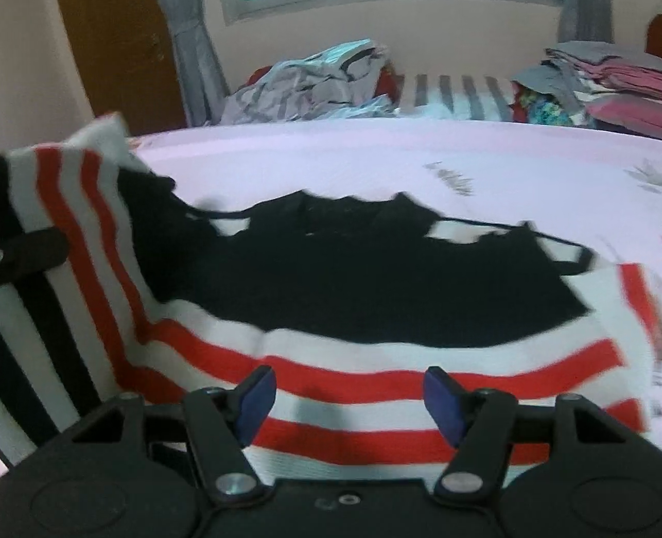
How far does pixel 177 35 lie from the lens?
1556mm

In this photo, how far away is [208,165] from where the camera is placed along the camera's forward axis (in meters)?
0.444

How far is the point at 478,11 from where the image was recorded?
4.292ft

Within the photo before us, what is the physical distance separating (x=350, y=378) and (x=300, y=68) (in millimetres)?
1273

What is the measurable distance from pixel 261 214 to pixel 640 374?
0.307 m

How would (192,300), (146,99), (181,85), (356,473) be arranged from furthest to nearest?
(146,99) > (181,85) > (192,300) > (356,473)

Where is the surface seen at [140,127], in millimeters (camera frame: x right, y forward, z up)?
(-1196, 2066, 884)

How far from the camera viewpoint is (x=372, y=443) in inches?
6.27

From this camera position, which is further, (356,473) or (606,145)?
(606,145)

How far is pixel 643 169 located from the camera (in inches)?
11.97

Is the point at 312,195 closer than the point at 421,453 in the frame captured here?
No

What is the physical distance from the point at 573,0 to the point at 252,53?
1538mm

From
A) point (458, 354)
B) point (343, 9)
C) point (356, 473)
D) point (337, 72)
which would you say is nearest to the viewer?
point (356, 473)

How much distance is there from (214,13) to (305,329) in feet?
6.518

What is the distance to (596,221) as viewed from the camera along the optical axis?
26.4 cm

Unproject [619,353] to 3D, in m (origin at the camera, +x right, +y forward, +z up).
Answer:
(0.152, 0.157, -0.044)

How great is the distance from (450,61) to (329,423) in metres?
1.745

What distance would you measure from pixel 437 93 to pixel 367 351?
139.1 centimetres

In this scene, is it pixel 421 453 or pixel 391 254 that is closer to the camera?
pixel 421 453

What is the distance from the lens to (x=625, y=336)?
0.171m

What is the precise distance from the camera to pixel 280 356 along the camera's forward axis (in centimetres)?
20.4

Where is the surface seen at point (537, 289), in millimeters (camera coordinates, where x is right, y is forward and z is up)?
(126, 209, -11)

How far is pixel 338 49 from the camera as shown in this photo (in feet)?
4.356
